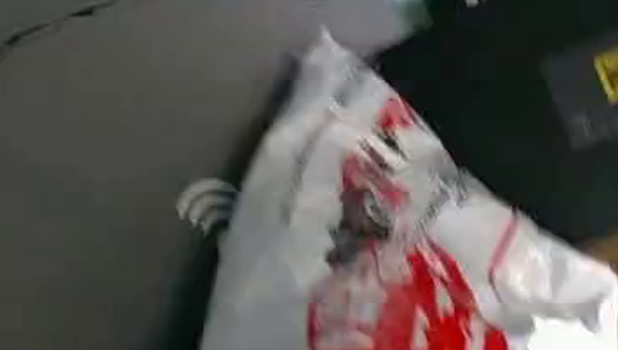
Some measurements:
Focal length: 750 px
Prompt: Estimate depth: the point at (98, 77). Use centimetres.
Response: 27.0 cm

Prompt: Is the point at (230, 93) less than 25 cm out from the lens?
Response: nope

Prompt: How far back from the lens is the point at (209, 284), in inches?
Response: 11.0 in

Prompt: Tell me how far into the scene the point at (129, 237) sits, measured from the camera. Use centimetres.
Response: 25.8 cm

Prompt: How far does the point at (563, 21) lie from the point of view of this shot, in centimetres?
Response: 35.3 cm

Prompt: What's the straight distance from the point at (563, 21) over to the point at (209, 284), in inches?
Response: 8.3 in

